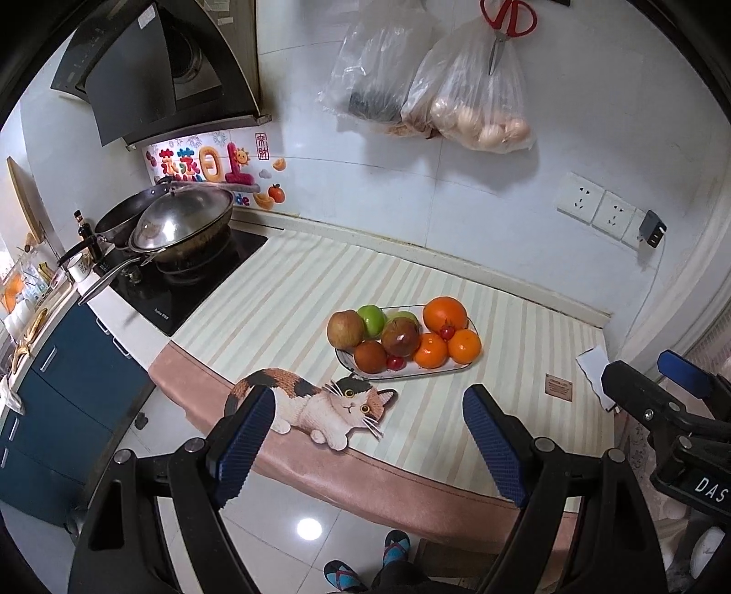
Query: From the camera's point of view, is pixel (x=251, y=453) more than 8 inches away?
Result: No
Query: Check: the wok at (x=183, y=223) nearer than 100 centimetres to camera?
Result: Yes
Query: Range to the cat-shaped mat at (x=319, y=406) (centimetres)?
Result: 45.5
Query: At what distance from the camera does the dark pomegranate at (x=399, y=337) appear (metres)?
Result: 0.447
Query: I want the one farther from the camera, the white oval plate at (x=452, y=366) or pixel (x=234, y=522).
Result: pixel (x=234, y=522)
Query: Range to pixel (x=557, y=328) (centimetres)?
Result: 57.8
